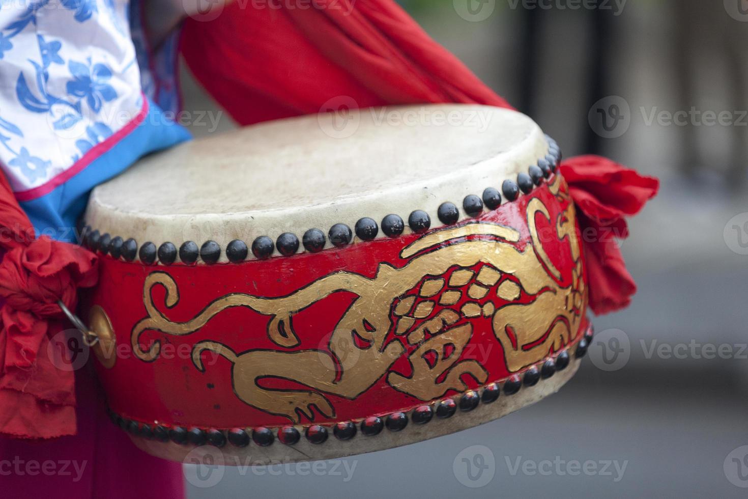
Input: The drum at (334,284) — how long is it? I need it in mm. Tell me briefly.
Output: around 340 mm
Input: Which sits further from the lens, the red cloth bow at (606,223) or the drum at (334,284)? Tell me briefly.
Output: The red cloth bow.
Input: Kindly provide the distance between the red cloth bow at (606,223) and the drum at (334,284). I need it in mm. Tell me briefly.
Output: ~256 mm
